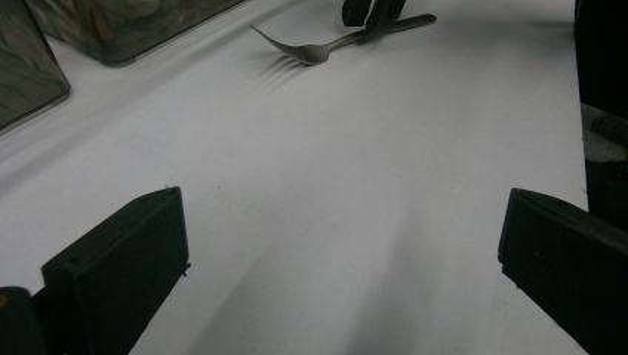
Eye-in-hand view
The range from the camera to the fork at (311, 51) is 23cm.
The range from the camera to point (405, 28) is 28cm.
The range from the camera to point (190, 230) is 13cm.
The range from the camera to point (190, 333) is 11cm.
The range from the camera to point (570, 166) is 19cm.
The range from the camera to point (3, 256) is 12cm.
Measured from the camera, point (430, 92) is 22cm away.
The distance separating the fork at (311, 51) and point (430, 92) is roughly 9cm.
